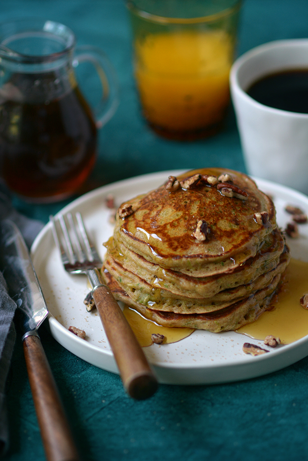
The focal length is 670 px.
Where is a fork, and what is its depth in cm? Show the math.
Pixel: (104, 305)
Opposite edges: (60, 214), (148, 396)
Size in the image = sqrt((148 - 60)^2 + (396 - 214)^2) = 202 px
Real size: about 11.9 cm
Depth = focal length * real size / size in the image = 670 * 11.9 / 202 = 39.5 cm
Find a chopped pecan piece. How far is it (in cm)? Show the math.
Pixel: (233, 189)
Opposite edges: (217, 185), (247, 196)
Size in the image = sqrt((247 - 217)^2 + (196 - 185)^2) = 32 px
Real size: about 2.1 cm
Depth = focal length * real size / size in the image = 670 * 2.1 / 32 = 44.0 cm
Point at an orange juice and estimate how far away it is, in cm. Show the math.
Pixel: (184, 78)
Opposite edges: (173, 132), (194, 29)
Size in the image = sqrt((194 - 173)^2 + (132 - 29)^2) = 105 px
Real size: about 9.4 cm
Depth = focal length * real size / size in the image = 670 * 9.4 / 105 = 60.0 cm
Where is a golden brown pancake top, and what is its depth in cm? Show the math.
Pixel: (183, 215)
Opposite edges: (117, 232), (274, 214)
Size in the image = sqrt((274 - 117)^2 + (232 - 214)^2) = 158 px
Real size: about 9.8 cm
Depth = focal length * real size / size in the image = 670 * 9.8 / 158 = 41.6 cm
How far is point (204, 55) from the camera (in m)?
0.586
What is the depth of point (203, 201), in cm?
41.9
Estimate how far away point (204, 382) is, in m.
0.389
